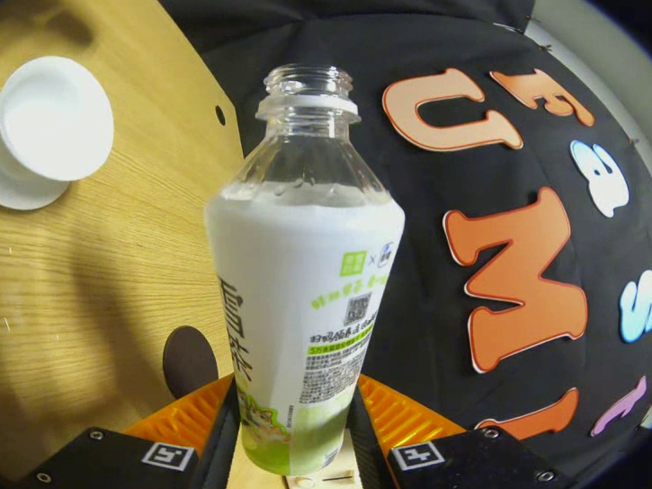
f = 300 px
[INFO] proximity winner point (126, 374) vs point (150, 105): point (126, 374)
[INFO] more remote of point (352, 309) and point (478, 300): point (478, 300)
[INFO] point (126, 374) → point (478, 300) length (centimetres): 54.7
